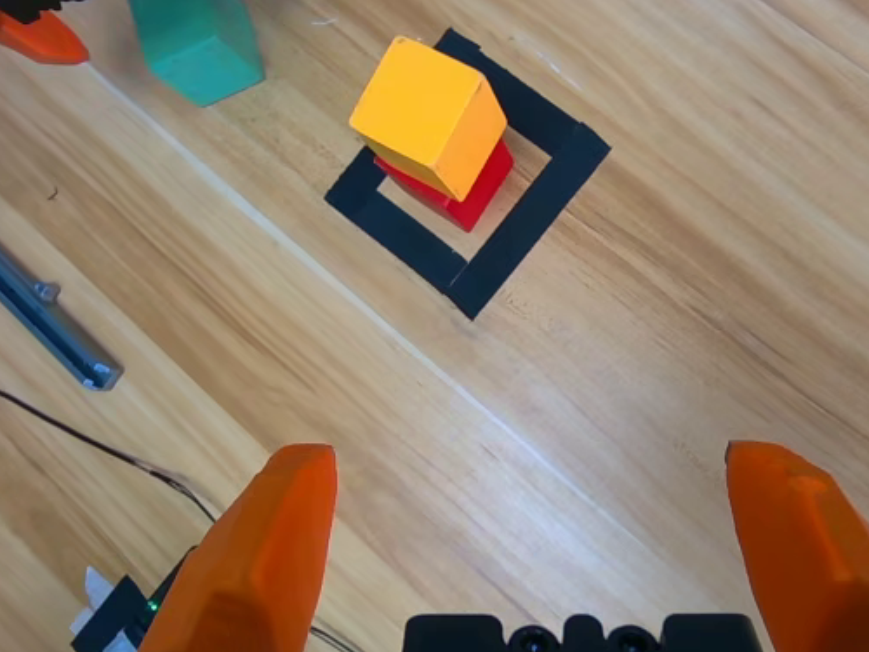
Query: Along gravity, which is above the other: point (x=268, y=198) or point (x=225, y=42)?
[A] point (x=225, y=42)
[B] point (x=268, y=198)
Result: A
